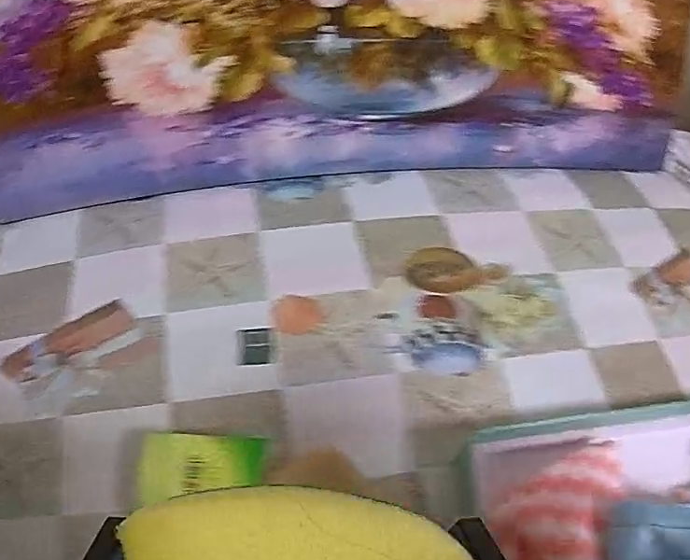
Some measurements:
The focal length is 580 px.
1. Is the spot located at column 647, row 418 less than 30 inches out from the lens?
Yes
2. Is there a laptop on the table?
No
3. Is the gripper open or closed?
Partly open, around a yellow object
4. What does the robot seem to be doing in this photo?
Holding or moving a yellow object
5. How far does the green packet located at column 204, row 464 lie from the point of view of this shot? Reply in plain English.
Seen from the camera, the green packet located at column 204, row 464 lies at a depth of 10.4 inches.
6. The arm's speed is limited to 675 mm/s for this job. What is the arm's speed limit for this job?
675 mm/s
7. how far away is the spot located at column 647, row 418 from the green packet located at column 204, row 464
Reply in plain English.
Straight-line distance, the green packet located at column 204, row 464 to the spot located at column 647, row 418: 10.1 inches.
